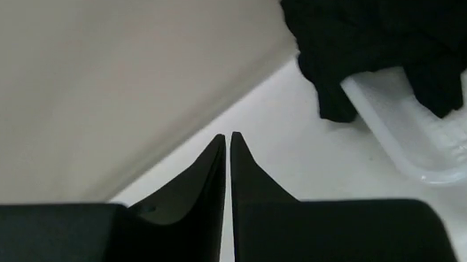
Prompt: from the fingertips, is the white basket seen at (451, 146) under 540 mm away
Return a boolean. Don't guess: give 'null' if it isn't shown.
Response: true

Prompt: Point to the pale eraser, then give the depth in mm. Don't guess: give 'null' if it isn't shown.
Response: null

